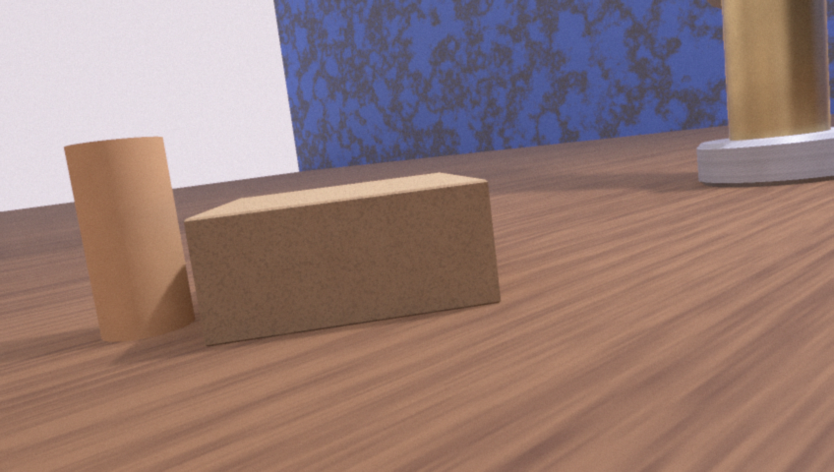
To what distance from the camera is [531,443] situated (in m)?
0.124

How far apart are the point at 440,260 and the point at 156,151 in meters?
0.122

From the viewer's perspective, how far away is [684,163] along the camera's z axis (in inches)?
31.66

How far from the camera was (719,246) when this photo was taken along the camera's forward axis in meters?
0.285

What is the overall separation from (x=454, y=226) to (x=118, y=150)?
0.429 feet

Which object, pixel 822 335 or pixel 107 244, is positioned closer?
pixel 822 335

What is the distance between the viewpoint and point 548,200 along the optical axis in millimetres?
573

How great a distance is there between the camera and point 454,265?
0.230 meters

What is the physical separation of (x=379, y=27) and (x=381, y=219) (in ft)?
13.546

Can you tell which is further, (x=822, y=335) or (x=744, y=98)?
(x=744, y=98)

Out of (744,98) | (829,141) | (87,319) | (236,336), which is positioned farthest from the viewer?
(744,98)

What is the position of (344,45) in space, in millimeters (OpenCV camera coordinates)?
(-509, -1341, 4444)

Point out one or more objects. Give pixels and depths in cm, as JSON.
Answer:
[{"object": "box", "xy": [342, 256], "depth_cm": 22.5}]

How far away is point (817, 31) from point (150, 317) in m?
0.499

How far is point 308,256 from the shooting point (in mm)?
224

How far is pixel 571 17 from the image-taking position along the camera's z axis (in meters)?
3.007

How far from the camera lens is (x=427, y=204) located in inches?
8.91

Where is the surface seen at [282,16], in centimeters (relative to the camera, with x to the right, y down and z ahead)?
(-106.5, -174.4, 500.6)
